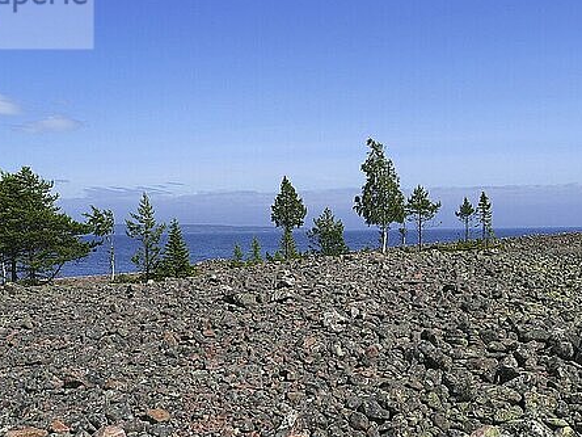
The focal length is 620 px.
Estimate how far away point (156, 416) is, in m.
7.172
